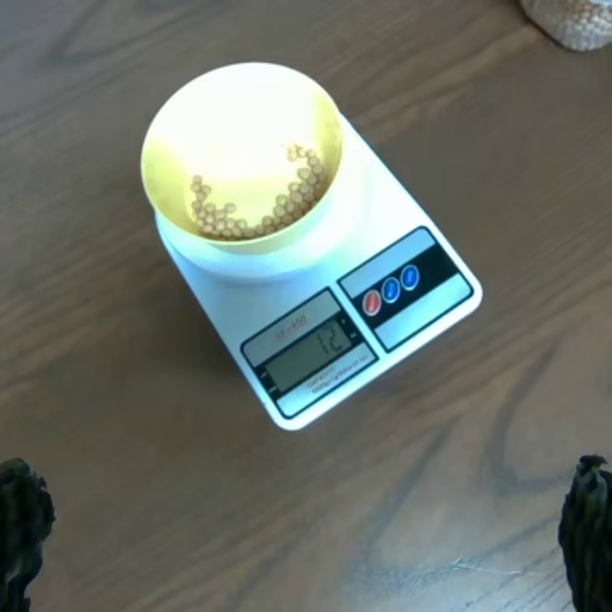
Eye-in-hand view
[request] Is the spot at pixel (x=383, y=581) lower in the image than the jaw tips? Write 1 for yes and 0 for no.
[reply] 1
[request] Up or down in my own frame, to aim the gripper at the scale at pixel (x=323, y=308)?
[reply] down
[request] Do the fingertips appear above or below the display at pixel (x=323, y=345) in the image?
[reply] below
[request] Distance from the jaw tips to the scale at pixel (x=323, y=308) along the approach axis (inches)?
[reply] 9.3 inches
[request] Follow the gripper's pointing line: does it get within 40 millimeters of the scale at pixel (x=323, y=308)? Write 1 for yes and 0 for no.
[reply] 0
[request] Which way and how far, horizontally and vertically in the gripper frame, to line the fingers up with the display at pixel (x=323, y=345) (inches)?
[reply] right: 0.3 inches, down: 3.9 inches
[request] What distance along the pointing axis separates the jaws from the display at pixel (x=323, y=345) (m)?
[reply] 0.225 meters
